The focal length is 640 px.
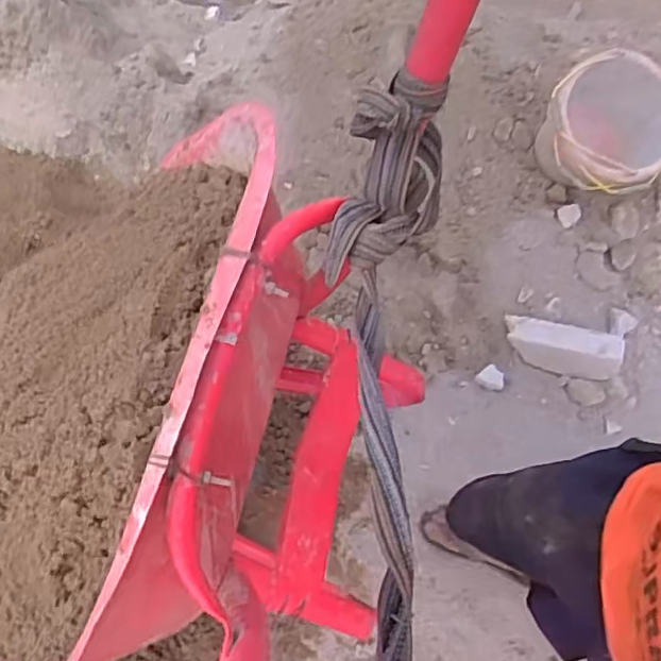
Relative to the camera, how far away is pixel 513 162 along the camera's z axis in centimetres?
160.4

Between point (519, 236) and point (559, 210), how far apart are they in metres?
0.130

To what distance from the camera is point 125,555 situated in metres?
0.447

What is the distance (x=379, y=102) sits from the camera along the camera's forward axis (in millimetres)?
462

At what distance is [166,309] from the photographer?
1.987 ft

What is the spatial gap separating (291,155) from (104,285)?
106.7cm

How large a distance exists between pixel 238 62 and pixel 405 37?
16.38 inches

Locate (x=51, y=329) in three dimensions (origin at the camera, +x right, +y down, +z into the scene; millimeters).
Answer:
(-269, -1, 620)

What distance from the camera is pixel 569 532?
0.704m

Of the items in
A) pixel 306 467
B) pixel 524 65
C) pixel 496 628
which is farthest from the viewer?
pixel 524 65

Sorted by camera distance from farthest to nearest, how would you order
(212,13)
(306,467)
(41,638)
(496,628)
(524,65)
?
1. (212,13)
2. (524,65)
3. (496,628)
4. (306,467)
5. (41,638)

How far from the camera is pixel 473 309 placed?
5.035 feet

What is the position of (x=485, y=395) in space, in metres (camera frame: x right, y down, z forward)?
(0.358, 0.151, 1.489)

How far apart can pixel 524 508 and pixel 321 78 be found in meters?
1.172

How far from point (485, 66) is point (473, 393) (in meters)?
0.852

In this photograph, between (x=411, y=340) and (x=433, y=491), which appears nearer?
(x=433, y=491)

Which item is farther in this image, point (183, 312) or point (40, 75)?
point (40, 75)

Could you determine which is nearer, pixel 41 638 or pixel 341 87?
pixel 41 638

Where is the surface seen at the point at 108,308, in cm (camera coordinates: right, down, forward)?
(-21.4, -2.1, 61.9)

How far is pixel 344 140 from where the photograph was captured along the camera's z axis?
1596mm

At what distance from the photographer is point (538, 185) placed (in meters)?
1.585

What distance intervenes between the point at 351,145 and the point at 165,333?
1.115m

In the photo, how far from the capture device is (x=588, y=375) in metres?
1.473
